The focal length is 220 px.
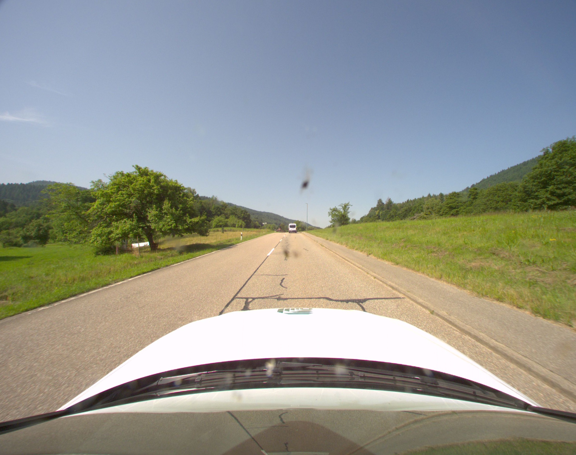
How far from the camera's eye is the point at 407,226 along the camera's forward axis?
503 inches

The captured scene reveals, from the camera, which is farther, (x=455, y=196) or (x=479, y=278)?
(x=455, y=196)

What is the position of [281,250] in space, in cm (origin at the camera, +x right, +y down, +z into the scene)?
(-70, 163, 1473)

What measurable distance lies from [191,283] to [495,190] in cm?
7840

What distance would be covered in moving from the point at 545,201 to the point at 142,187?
1977 inches

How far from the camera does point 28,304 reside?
4606 mm

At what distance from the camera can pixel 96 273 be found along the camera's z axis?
8.04m

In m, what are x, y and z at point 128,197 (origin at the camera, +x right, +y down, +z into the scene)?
(-12.01, -2.11, 15.83)

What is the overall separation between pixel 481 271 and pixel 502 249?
4.83ft

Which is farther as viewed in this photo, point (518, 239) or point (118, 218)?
point (118, 218)

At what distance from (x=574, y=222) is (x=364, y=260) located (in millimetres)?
6005

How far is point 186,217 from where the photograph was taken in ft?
48.7

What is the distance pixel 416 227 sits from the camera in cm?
1171

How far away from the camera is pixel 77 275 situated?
7438mm

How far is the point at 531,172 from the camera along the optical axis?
3686 centimetres

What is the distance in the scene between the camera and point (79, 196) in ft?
82.0

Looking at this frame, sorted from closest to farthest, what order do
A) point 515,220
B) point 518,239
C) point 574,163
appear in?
point 518,239, point 515,220, point 574,163

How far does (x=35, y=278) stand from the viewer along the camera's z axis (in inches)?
279

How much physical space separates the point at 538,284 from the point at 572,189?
43.3 meters

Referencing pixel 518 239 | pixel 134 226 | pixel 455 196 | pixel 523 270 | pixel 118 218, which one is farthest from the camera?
pixel 455 196

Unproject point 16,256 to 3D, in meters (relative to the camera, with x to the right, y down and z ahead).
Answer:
(-72.09, 7.77, 56.34)

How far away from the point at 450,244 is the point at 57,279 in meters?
13.1

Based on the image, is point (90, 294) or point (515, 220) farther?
point (515, 220)
